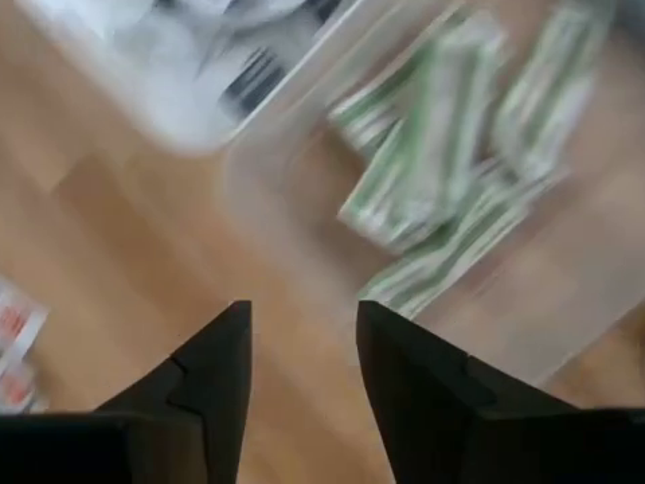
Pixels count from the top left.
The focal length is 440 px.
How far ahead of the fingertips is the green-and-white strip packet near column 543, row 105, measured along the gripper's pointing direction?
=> 11.8cm.
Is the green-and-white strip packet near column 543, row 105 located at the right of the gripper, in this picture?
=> Yes.
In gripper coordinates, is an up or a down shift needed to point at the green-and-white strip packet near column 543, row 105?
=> Up.
